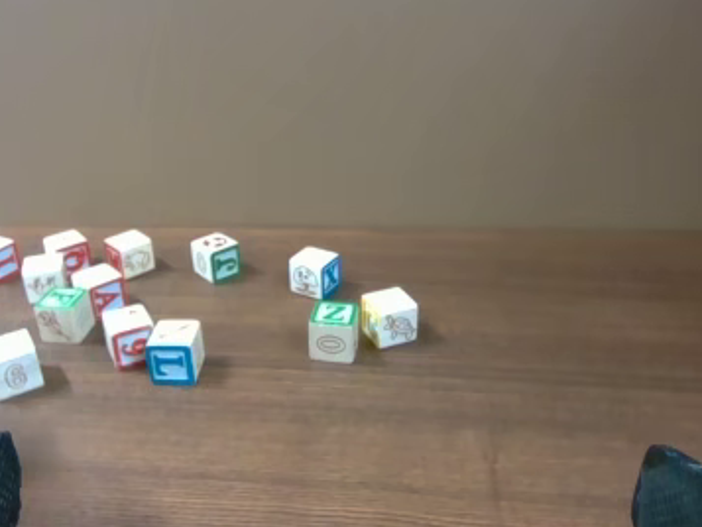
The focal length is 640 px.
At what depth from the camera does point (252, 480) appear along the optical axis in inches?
13.55

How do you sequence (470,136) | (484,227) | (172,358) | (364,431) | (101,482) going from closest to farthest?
(101,482), (364,431), (172,358), (470,136), (484,227)

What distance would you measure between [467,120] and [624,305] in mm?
213

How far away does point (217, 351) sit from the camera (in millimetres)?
451

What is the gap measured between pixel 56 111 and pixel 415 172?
35.1 cm

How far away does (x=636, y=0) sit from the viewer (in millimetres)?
536

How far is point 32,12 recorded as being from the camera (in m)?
0.554

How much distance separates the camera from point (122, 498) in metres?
0.332

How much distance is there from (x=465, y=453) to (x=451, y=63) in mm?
349

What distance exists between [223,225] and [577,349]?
1.184 ft

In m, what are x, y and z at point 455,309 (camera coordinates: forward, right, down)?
(0.501, 0.081, 0.036)

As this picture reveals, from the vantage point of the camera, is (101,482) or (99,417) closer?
(101,482)

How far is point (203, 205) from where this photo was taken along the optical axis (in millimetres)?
639

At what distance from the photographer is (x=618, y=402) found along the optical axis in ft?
1.324

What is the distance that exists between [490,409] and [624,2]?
0.370 metres

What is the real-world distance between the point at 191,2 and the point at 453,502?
454 millimetres

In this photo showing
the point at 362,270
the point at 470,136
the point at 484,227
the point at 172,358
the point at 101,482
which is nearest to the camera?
the point at 101,482

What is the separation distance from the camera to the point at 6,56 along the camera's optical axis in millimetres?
573

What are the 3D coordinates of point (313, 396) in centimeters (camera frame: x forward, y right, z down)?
(40.7, -2.4, 8.4)

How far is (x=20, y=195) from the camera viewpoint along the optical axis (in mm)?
640

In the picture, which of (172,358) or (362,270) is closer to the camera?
(172,358)

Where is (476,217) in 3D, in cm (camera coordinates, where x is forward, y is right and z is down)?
(63.6, 12.4, -4.6)
